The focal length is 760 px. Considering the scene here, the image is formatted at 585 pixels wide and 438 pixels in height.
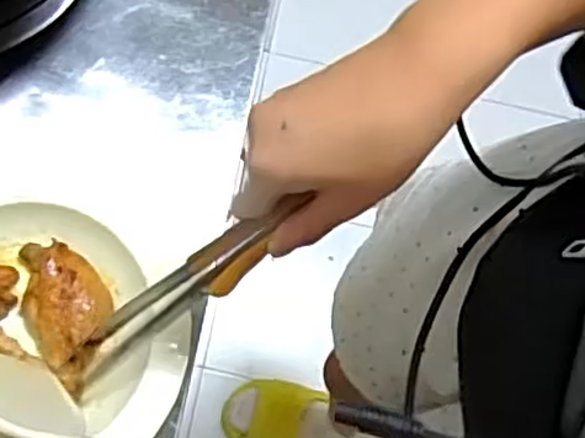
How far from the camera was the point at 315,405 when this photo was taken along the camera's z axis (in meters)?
1.17

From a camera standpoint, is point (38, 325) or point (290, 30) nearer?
point (38, 325)

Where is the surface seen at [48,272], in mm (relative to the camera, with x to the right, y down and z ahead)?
(-155, 35, 471)

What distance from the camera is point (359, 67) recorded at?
325mm

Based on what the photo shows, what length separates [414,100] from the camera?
1.039 feet

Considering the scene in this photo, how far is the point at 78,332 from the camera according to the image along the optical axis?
0.46 meters

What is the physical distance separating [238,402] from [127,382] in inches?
29.19

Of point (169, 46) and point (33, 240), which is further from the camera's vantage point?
point (169, 46)

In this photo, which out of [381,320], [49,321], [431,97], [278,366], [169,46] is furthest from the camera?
[278,366]

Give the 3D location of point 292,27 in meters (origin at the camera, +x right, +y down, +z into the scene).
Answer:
(0.000, -0.345, 1.354)

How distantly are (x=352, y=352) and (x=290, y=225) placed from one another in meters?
0.35

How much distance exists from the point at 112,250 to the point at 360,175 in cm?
22.5

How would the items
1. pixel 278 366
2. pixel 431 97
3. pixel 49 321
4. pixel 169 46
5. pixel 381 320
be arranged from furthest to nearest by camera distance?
pixel 278 366 → pixel 381 320 → pixel 169 46 → pixel 49 321 → pixel 431 97

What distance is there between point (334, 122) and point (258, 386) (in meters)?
0.92

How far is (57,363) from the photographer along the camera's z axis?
1.498 feet

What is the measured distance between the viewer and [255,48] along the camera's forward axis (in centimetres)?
57.0

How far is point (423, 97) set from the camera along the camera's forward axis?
317mm

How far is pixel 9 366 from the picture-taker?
1.406 ft

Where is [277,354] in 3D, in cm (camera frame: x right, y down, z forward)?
(-2.7, 22.3, 127.6)

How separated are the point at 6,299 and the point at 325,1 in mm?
1052

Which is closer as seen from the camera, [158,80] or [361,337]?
[158,80]

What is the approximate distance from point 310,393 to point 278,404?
0.06 meters

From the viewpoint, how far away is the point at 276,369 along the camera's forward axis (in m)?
1.28
